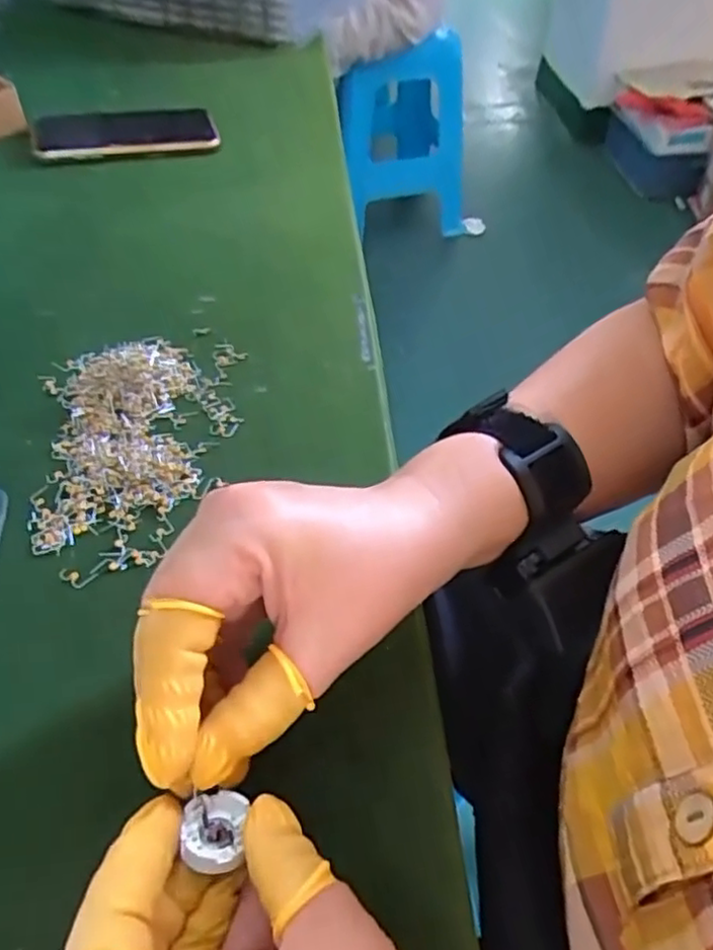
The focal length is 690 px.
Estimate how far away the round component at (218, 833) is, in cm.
20.2
